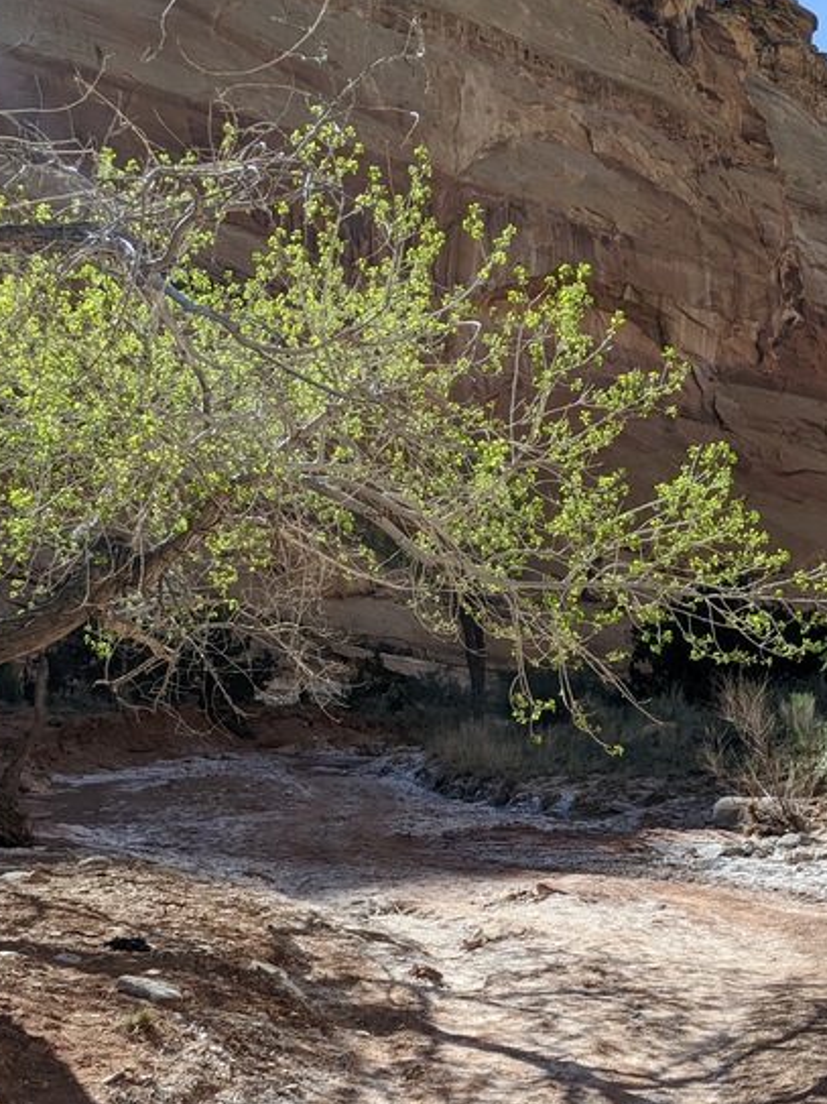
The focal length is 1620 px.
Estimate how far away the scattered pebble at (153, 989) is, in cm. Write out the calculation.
Edges: (116, 982), (183, 998)
Physical span ≈ 30.3 cm
Apparent span = √((183 − 116)² + (998 − 982)²) = 69 px
Depth = focal length × physical span / apparent span = 1620 × 30.3 / 69 = 711.4 cm
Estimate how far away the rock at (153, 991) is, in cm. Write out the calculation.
Edges: (116, 982), (183, 997)
Physical span ≈ 29.9 cm
Apparent span = √((183 − 116)² + (997 − 982)²) = 69 px
Depth = focal length × physical span / apparent span = 1620 × 29.9 / 69 = 702.0 cm
